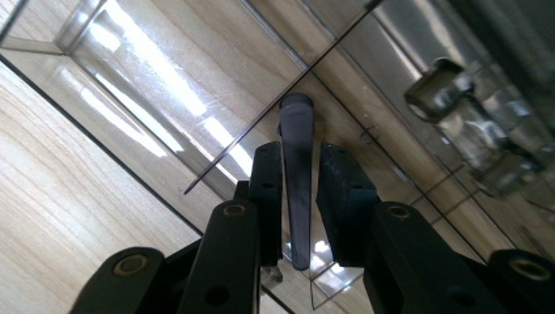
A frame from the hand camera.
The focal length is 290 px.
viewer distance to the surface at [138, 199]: 13.0 cm
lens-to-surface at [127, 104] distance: 11.9 cm
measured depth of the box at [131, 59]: 11.4 cm
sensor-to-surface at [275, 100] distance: 11.7 cm
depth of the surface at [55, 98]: 12.0 cm
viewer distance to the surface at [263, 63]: 11.3 cm
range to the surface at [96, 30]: 11.2 cm
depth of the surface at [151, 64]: 11.5 cm
